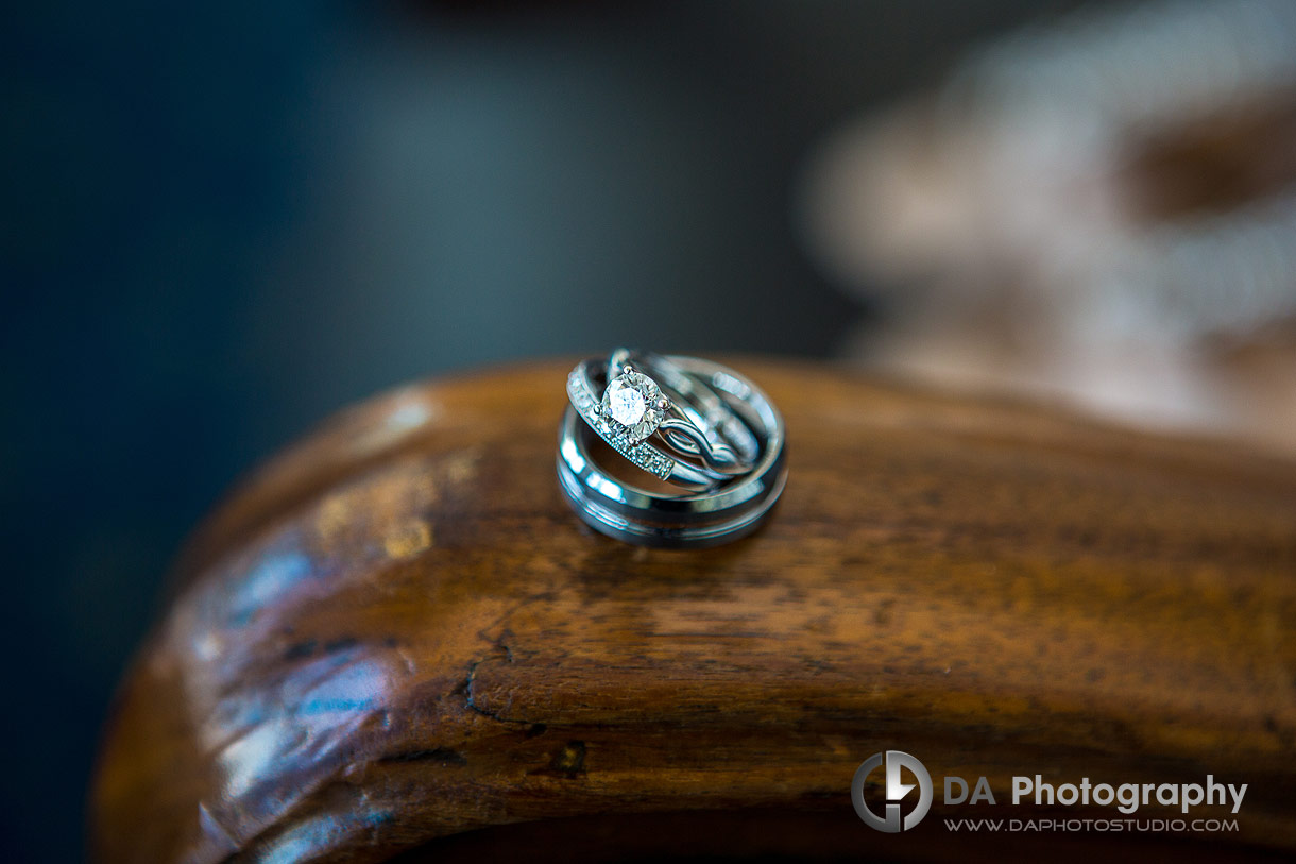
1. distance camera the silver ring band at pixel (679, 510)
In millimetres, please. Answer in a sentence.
The camera is 110 millimetres from the silver ring band at pixel (679, 510).
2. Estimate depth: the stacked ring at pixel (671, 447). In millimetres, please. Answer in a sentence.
I'd estimate 125 millimetres.
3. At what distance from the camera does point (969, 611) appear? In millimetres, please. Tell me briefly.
About 105 millimetres.
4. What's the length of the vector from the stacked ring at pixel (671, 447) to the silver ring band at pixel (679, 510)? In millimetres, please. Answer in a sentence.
It comes to 16 millimetres.
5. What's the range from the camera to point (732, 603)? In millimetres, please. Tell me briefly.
Close to 104 millimetres.
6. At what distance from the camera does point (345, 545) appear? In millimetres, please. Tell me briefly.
Looks like 107 millimetres.
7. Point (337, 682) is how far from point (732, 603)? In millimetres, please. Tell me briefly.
Roughly 35 millimetres.
